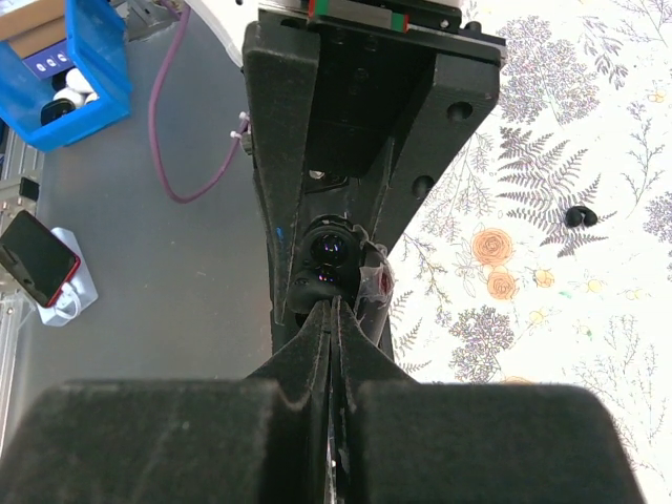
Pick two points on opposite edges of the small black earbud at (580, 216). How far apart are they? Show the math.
Physical size ≈ 2.8 cm
Endpoints: (565, 216), (596, 216)
Size in the image = 596 - 565 = 31 px
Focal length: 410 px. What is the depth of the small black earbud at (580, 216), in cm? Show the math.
Depth = focal length * physical size / size in the image = 410 * 2.8 / 31 = 37.0 cm
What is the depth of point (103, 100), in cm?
56.8
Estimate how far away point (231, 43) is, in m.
0.381
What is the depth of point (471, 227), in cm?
43.0
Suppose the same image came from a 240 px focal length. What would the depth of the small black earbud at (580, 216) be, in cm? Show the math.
Depth = focal length * physical size / size in the image = 240 * 2.8 / 31 = 21.7 cm
